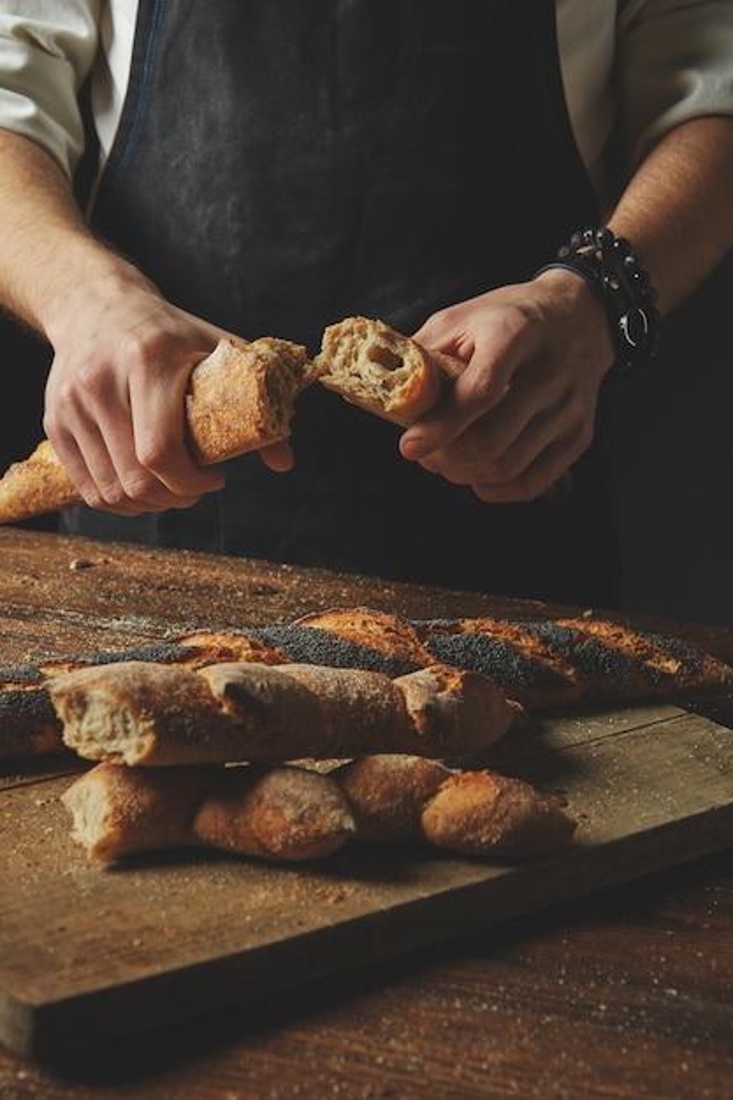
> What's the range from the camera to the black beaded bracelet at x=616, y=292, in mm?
1333 millimeters
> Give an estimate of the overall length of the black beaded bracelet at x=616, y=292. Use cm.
9.0 centimeters
